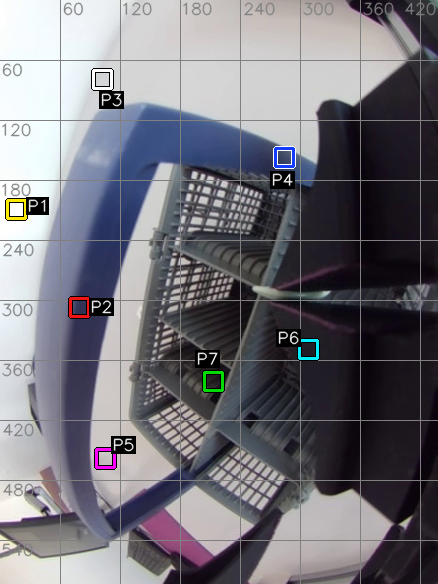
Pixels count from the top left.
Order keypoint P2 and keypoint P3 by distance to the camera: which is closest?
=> keypoint P2
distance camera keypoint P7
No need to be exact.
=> about 0.20m
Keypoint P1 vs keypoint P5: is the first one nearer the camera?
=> yes
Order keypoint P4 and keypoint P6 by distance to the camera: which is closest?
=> keypoint P6
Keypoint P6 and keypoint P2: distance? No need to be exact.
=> about 0.05m
